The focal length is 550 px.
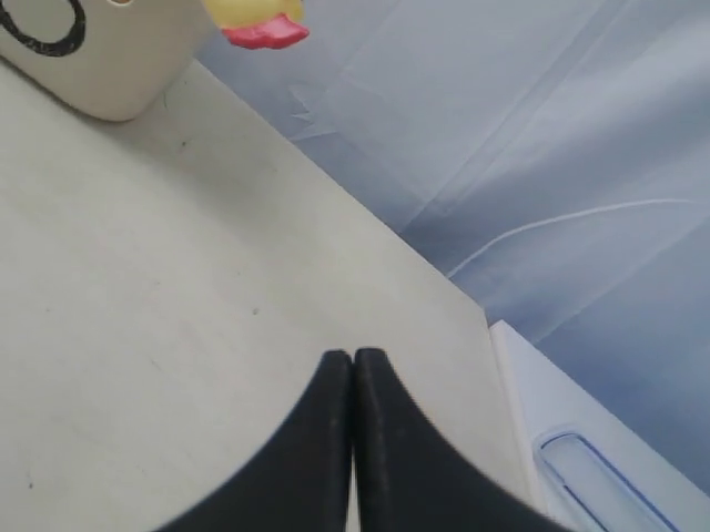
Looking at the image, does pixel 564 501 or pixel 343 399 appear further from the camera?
pixel 564 501

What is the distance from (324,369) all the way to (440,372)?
19.33 inches

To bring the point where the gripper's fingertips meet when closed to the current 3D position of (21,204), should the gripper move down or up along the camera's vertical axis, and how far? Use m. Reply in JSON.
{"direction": "up", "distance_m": 0.055}

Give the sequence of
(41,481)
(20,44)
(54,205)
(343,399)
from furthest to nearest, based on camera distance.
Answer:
(20,44) > (54,205) > (41,481) > (343,399)

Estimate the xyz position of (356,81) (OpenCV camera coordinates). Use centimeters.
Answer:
(0.4, -22.3, 75.9)

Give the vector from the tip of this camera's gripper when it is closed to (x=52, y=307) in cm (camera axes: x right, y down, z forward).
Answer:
(-16.5, 0.4, 18.3)

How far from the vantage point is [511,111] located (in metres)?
0.752

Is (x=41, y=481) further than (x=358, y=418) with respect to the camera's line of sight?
Yes

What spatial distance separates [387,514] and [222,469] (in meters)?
0.281

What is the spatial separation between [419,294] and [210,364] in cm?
35.3

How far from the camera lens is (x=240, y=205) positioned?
0.505 metres

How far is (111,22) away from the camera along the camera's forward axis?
0.379 metres

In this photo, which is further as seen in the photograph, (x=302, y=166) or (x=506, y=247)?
(x=506, y=247)

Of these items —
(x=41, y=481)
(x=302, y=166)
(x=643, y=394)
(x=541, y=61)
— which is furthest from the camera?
(x=643, y=394)

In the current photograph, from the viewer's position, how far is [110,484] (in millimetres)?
264

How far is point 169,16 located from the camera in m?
0.386

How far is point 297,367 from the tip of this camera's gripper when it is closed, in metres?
0.304

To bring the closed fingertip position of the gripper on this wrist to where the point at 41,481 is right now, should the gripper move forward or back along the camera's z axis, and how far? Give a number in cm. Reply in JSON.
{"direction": "forward", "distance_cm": 12.4}

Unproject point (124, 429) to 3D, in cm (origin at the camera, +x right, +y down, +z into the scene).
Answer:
(-11.9, 9.8, 28.7)

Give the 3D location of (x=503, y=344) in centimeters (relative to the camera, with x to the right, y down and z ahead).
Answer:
(19.8, 13.5, 72.7)

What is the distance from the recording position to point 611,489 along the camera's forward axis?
66.1 cm

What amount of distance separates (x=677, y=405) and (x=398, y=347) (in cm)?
67.5

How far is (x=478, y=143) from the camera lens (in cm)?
77.9

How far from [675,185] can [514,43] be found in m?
0.302

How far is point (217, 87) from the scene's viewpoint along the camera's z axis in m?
0.637

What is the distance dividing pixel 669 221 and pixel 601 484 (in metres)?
0.382

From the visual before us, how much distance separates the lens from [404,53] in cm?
73.4
